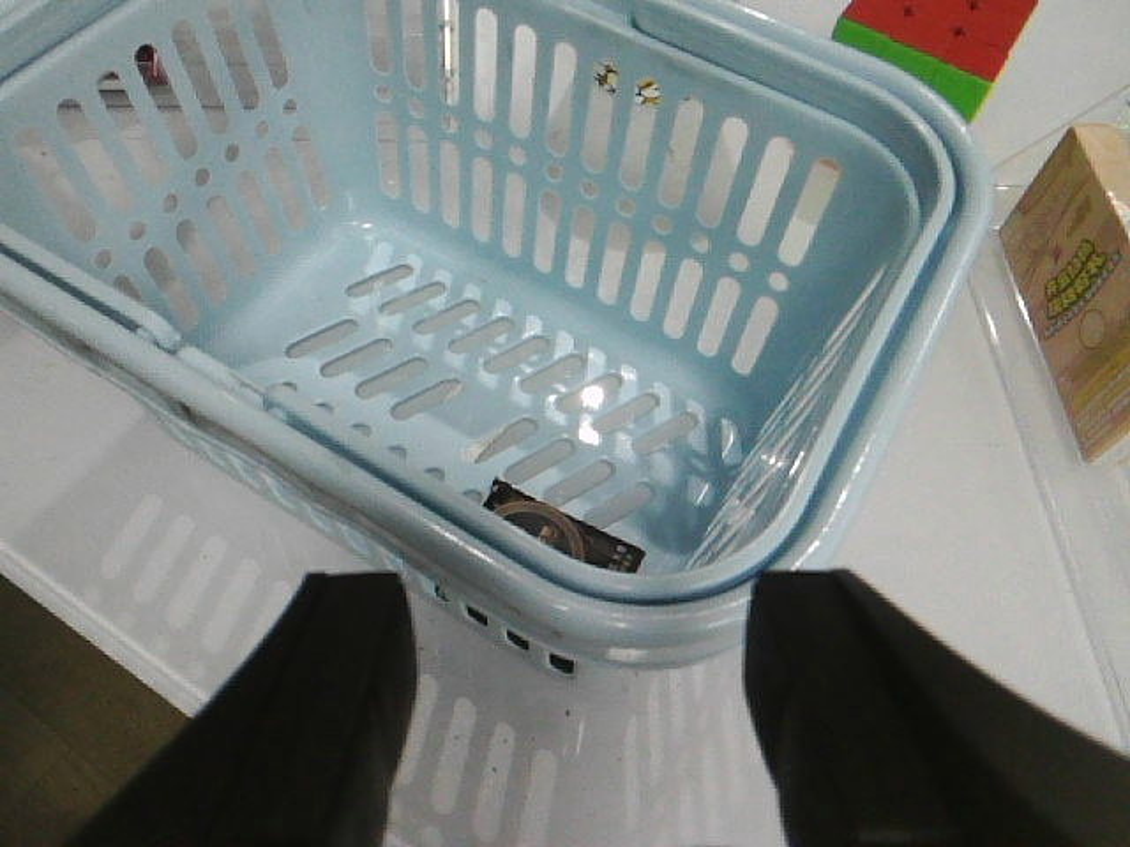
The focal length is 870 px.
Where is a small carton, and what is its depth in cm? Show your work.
Position in the image: (1065, 237)
Edge pixels: (1065, 134), (1065, 408)
Apparent size = 408 - 134 = 274 px
Physical size ≈ 14.0 cm
Distance from the camera = focal length · physical size / apparent size = 870 · 14.0 / 274 = 44.5 cm
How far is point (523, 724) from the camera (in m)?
0.36
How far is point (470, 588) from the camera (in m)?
0.20
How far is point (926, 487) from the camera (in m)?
0.43
